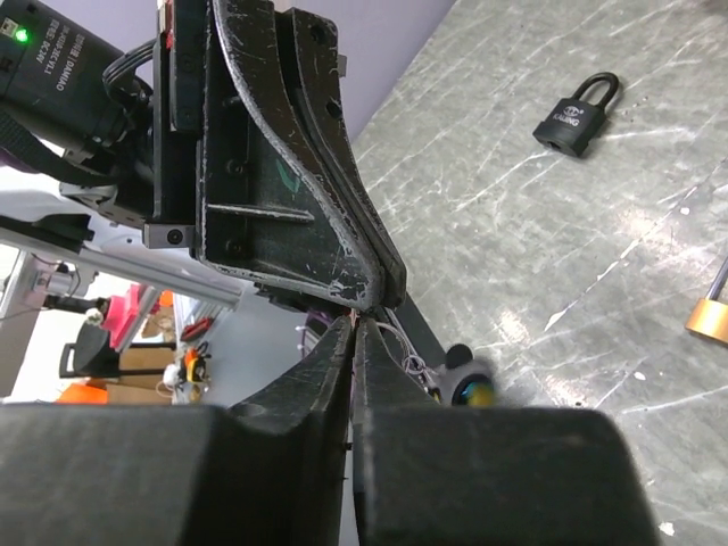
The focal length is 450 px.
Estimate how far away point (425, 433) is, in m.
0.033
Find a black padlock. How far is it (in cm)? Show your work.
Location: (579, 114)
Edges: (554, 148), (606, 73)
Span in the image = √((606 − 554)² + (148 − 73)²) = 91 px
Real span ≈ 8.9 cm
Distance from the camera = focal length × real span / span in the image = 450 × 8.9 / 91 = 44.0 cm
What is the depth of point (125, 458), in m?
0.031
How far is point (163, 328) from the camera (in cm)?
224.5
